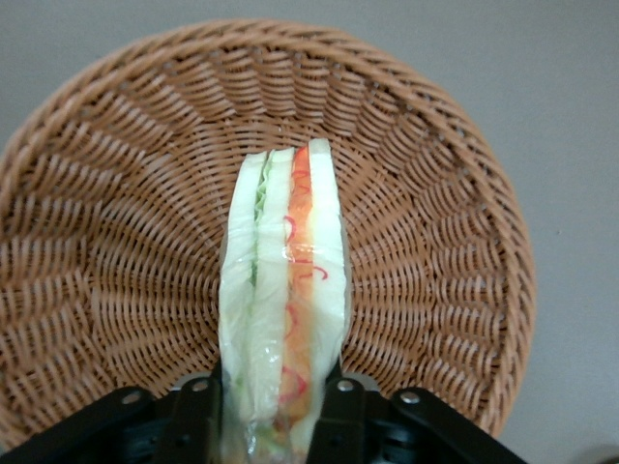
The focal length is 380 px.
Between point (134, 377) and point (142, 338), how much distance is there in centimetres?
2.5

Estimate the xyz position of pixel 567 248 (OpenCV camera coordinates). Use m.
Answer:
(0.176, 0.008, 0.257)

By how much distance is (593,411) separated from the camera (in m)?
0.266

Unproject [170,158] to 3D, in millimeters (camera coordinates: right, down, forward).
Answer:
(-85, -47, 224)

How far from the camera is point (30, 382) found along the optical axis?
0.663ft

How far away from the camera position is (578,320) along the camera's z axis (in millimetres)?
261

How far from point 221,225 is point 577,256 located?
0.792ft

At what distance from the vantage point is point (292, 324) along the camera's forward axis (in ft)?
0.439

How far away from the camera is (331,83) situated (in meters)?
0.199

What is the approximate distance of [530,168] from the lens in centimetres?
25.1

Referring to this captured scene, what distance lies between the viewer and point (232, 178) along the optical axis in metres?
0.228

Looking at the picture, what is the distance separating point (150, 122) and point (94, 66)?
0.037 metres

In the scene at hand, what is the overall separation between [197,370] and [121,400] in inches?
5.27

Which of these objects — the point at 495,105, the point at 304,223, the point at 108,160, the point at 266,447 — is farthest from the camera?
the point at 495,105

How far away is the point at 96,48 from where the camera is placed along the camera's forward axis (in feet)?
0.755

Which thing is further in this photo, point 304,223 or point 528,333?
point 528,333

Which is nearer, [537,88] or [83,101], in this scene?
[83,101]
